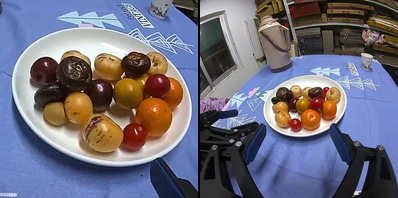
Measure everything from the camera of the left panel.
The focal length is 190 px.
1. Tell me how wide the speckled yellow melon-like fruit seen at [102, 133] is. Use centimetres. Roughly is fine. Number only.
4
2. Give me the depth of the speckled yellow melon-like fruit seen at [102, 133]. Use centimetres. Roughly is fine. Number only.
18
